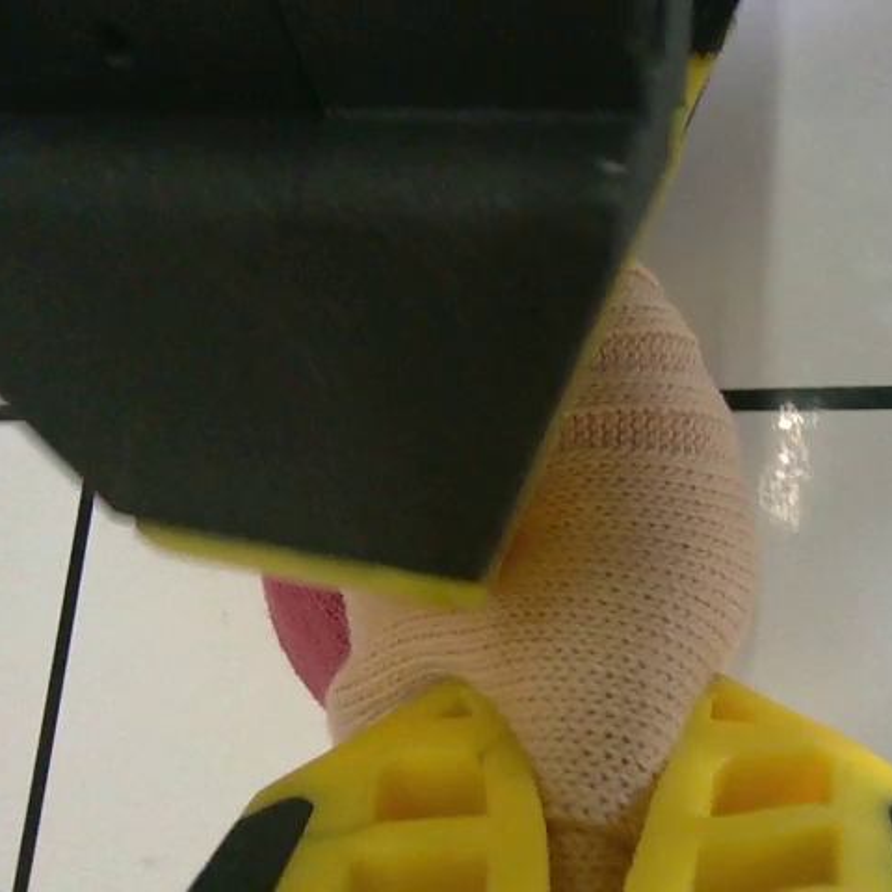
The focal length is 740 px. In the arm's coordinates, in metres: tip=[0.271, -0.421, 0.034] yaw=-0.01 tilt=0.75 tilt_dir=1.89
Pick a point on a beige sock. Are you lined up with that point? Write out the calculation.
Beige sock: pixel (640, 539)
Where the gripper would land if lowered vertically: (598, 700)
Offset right in the image ≈ 0.014 m
Offset up in the image ≈ 0.021 m
Image right, in the arm's axes = (cos(yaw), sin(yaw)) = (cos(-0.01), sin(-0.01)) = (1.000, -0.010)
Image up, in the arm's axes = (-sin(yaw), cos(yaw)) = (0.010, 1.000)
Move = offset right × image right + offset up × image up = 0.014 × (1.000, -0.010) + 0.021 × (0.010, 1.000) = (0.014, 0.021) m
Goal = tip + move = (0.271, -0.421) + (0.014, 0.021) = (0.285, -0.400) m
Length of the move = √(0.014² + 0.021²) = 0.025 m
Lined up (within 0.02 m)? 0.025 ≥ 0.02, so no
